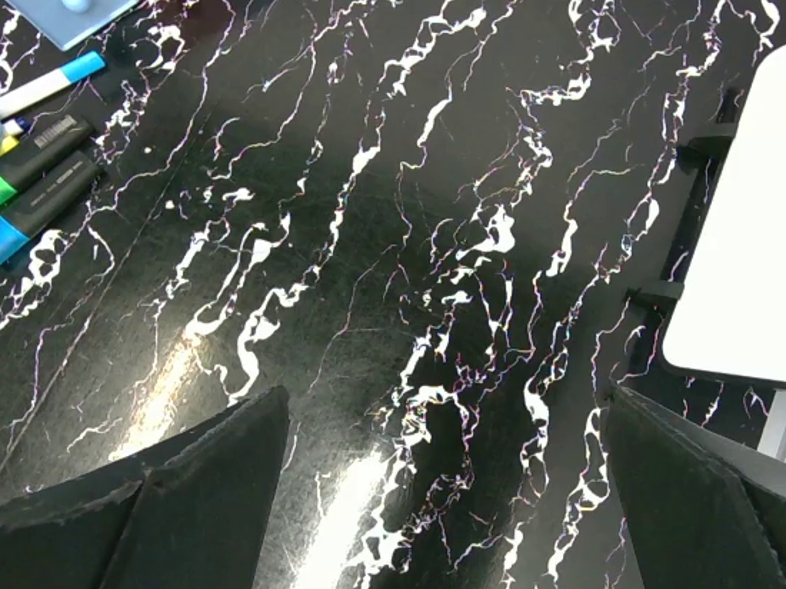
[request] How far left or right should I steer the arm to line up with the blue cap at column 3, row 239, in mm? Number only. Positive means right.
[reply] -323
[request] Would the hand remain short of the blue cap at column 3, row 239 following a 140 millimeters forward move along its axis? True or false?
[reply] true
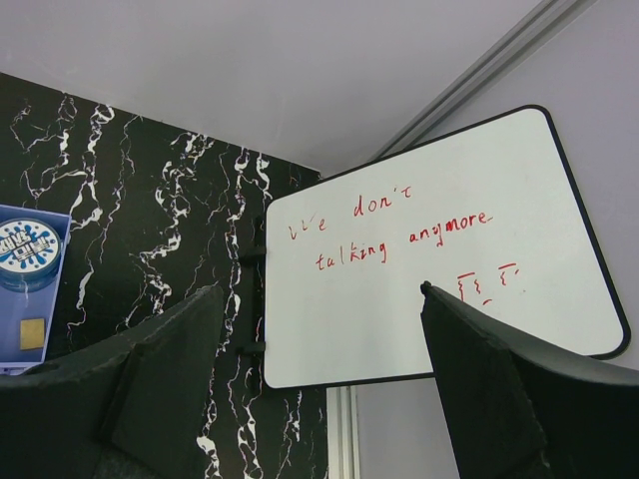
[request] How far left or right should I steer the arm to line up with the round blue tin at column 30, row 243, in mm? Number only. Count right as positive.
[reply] -307
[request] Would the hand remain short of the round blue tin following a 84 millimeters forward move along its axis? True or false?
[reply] true
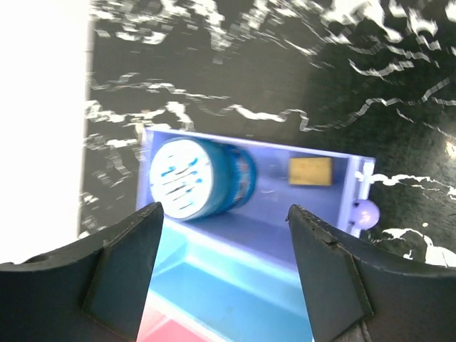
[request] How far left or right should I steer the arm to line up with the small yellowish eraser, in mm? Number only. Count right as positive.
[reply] 63
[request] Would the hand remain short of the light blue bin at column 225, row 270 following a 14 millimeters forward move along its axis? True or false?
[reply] true
